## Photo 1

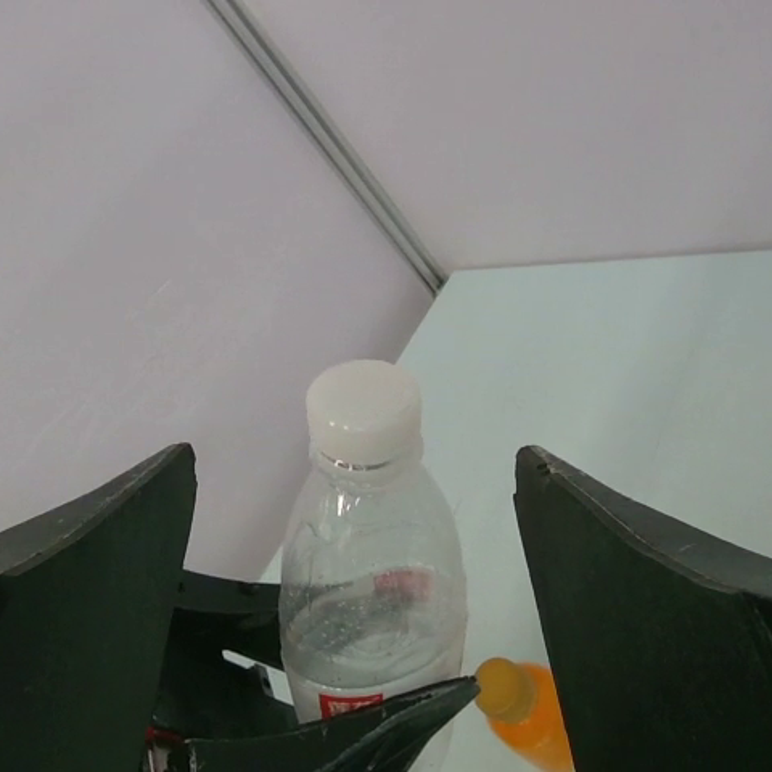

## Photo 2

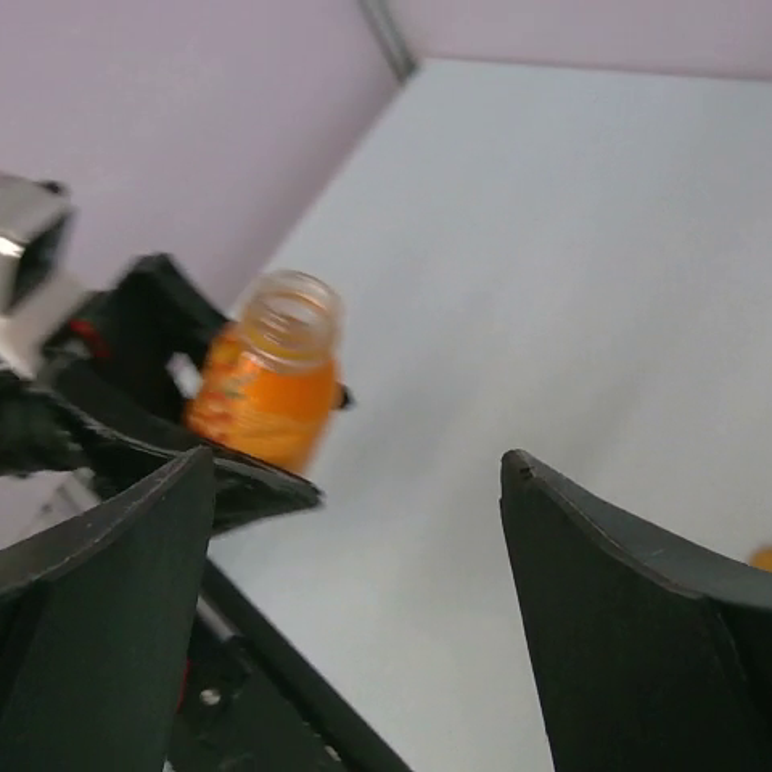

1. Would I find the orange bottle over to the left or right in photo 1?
Right.
